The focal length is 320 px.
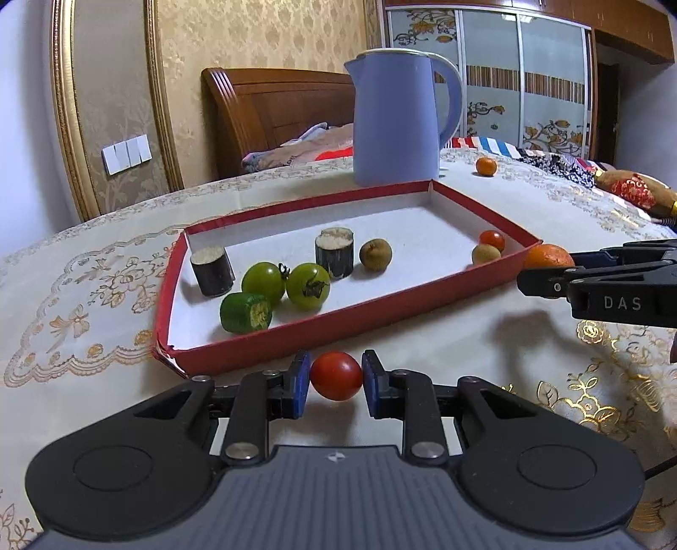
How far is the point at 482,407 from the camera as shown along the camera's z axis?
0.245 ft

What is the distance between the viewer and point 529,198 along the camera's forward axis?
44.1 cm

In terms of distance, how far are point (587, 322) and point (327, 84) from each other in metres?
2.016

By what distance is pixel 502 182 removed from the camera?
0.517m

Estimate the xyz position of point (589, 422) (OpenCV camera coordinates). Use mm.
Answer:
(149, 83, 127)

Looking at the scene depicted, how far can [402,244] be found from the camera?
0.317 meters

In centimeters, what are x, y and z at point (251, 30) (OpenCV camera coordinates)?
(-40.9, -121.5, 113.7)

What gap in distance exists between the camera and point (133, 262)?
1.101 feet

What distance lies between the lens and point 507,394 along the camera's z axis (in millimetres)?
81

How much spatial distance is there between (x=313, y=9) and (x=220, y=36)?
0.947 meters

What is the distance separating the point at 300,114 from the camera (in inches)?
58.67

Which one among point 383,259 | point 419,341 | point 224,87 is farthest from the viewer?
point 224,87

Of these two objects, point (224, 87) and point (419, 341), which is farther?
point (224, 87)

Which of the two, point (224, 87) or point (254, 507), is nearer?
point (254, 507)

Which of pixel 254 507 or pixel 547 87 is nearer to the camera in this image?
pixel 254 507

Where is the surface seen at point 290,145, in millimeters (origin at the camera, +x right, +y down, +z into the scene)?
(-188, -569, 1238)

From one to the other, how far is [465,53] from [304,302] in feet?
12.238

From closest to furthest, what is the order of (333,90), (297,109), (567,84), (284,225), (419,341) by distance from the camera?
(419,341)
(284,225)
(297,109)
(333,90)
(567,84)

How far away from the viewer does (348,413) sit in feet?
0.541

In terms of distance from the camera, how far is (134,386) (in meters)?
0.180

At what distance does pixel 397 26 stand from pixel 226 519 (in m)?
4.065

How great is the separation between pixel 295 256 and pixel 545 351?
0.783 ft

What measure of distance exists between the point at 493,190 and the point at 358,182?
0.773ft
